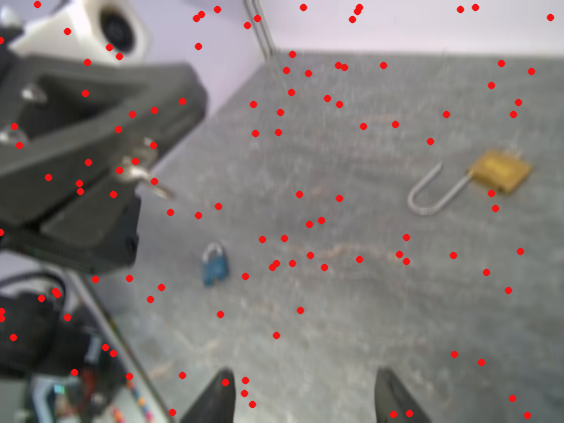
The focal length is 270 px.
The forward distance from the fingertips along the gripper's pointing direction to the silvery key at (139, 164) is 1.6 inches.
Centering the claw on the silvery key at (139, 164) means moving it 2.4 inches left and 2.5 inches up.
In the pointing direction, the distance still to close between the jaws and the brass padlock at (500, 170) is 10.5 inches.
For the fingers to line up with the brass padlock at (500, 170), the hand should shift 9.7 inches right.
